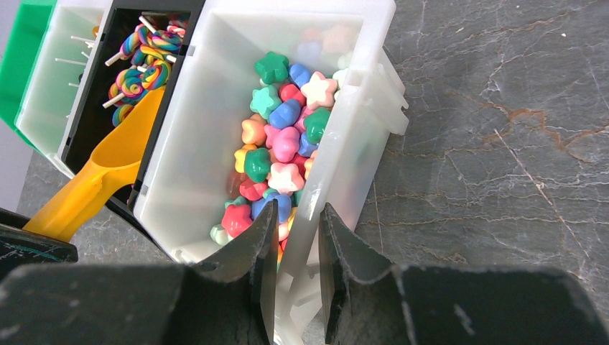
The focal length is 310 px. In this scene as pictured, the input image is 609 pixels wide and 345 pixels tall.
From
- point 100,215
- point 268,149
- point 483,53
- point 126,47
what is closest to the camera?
point 483,53

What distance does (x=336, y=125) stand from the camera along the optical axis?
0.438ft

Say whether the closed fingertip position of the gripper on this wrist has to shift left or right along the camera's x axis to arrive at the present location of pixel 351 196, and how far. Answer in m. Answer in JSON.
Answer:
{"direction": "right", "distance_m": 0.030}

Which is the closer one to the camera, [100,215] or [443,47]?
[443,47]

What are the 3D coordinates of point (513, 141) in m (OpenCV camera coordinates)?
(0.112, -0.017, 0.163)

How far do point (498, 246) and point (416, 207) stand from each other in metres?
0.04

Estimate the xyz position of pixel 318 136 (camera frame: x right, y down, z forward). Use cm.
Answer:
(0.9, -2.2, 18.7)

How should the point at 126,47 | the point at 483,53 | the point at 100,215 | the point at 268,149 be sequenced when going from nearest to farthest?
the point at 483,53
the point at 268,149
the point at 126,47
the point at 100,215

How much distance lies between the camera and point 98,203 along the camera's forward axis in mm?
221

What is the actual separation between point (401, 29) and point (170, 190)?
7.25 inches

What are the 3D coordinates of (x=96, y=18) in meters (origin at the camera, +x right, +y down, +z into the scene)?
(-0.224, -0.168, 0.333)

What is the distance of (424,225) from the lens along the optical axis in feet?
0.59

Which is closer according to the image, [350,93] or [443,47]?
[350,93]

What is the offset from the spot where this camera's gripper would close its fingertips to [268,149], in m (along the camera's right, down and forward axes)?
(-0.023, -0.034, 0.073)

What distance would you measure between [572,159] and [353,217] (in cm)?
11.4

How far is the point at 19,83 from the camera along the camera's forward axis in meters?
0.41

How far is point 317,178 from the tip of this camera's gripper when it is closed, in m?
0.02

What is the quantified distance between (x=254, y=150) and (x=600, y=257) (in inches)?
7.52

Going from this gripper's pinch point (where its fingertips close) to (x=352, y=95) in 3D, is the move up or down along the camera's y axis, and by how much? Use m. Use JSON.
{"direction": "up", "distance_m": 0.050}

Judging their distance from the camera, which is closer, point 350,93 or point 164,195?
point 350,93

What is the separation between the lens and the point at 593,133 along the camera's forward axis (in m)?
0.15

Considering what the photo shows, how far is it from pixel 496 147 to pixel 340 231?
0.12 m

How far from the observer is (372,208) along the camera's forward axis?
0.20 metres

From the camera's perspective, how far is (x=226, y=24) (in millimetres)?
192

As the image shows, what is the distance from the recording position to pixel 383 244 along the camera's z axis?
0.19m

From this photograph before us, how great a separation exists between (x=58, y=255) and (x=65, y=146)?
0.10 m

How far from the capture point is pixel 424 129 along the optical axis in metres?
0.19
